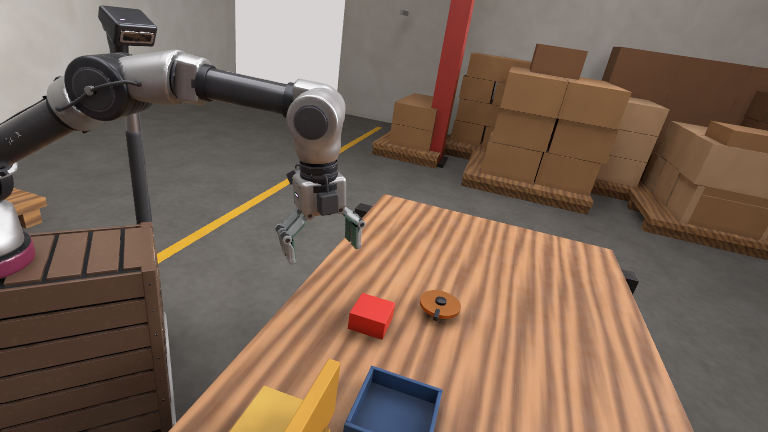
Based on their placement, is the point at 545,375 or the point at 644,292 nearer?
the point at 545,375

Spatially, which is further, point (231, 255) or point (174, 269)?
point (231, 255)

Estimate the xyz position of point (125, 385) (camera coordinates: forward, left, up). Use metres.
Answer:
(1.077, 0.673, -0.441)

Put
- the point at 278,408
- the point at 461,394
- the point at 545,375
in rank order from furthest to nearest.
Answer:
1. the point at 545,375
2. the point at 461,394
3. the point at 278,408

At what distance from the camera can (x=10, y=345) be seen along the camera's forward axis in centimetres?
90.3

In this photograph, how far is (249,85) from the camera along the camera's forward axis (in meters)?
0.694

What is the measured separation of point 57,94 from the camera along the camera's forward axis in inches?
27.49

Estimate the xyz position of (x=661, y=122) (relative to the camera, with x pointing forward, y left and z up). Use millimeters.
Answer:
(4467, -2996, 1009)

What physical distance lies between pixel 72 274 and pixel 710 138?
4.817 meters

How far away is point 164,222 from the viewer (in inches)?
113.52

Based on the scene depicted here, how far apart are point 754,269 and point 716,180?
0.816 meters

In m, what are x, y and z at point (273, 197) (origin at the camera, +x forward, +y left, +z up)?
(3.514, 0.938, 0.157)

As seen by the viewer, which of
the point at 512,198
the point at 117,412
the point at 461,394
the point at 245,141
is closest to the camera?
the point at 461,394

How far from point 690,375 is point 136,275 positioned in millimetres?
2627

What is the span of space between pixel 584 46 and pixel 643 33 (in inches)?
27.43

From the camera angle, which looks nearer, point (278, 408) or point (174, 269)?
point (278, 408)

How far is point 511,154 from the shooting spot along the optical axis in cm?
427.4

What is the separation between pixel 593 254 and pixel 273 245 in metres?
1.981

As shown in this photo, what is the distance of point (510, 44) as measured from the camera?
5.872m

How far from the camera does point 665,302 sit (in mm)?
2847

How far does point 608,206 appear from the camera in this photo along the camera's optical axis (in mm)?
4519

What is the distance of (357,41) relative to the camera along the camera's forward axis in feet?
21.243

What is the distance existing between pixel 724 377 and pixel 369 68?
18.985 ft
